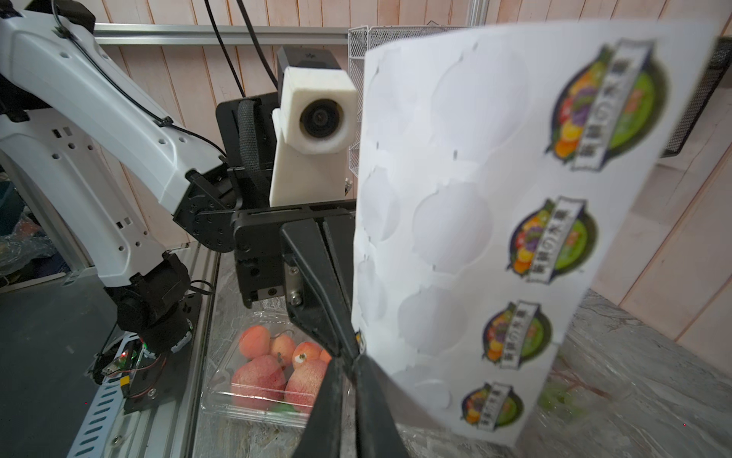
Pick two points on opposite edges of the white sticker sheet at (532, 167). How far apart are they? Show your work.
Actual size ≈ 9.8 cm
Edge pixels: (517, 436), (541, 23)
Apparent size = √((541 - 517)² + (436 - 23)²) = 414 px
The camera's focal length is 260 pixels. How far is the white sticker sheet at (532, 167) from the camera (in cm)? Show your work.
Depth = focal length · actual size / apparent size = 260 · 9.8 / 414 = 6.2 cm
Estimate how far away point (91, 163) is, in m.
0.284
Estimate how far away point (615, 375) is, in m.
0.362
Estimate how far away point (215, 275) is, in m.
0.573
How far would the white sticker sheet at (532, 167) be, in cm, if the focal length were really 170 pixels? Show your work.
Depth = focal length · actual size / apparent size = 170 · 9.8 / 414 = 4.0 cm
